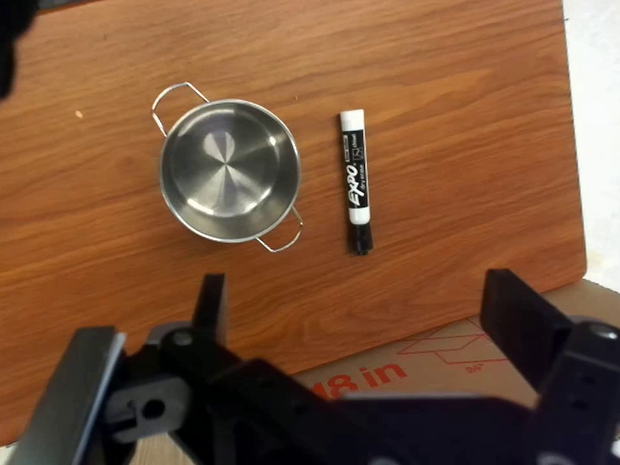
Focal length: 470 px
the marker at x=356, y=174 z-depth	39.8 centimetres
camera depth of the pot at x=230, y=170	38.4 centimetres
depth to pixel x=267, y=209	37.0 centimetres
